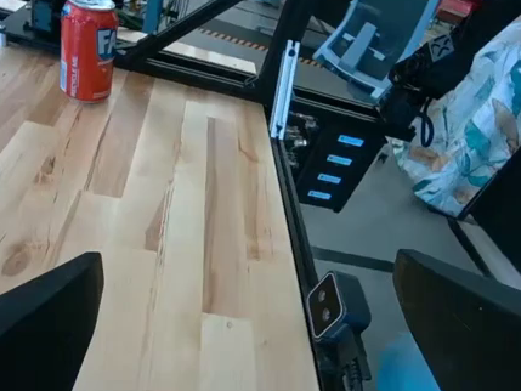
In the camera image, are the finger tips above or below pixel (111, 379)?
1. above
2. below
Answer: 1.
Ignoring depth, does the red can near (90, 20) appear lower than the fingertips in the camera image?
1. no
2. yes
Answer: 1.
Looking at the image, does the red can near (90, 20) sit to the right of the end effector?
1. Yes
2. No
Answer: 2.
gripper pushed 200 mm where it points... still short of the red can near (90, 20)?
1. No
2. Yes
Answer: 2.
